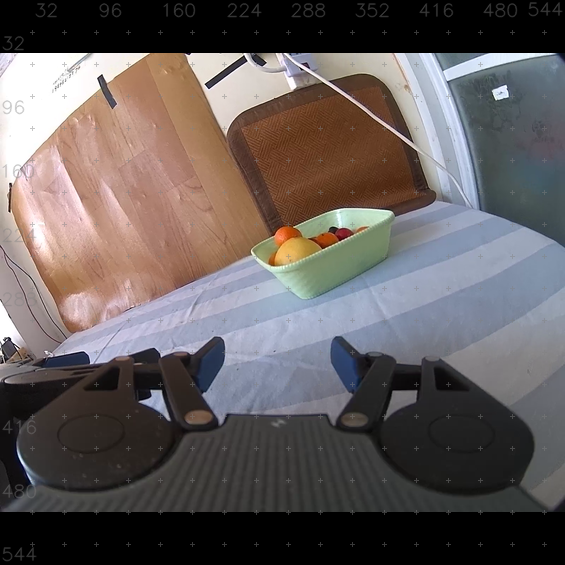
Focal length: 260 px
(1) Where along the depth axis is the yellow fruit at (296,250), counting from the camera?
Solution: 304 mm
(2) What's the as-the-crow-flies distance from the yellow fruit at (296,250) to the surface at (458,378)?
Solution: 250 mm
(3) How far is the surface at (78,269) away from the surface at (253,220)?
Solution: 551 mm
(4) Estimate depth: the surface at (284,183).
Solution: 526 mm
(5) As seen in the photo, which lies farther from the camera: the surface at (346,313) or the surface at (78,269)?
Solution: the surface at (78,269)
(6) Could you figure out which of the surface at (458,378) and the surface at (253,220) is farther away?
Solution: the surface at (253,220)
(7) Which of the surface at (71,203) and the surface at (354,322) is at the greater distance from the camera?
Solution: the surface at (71,203)
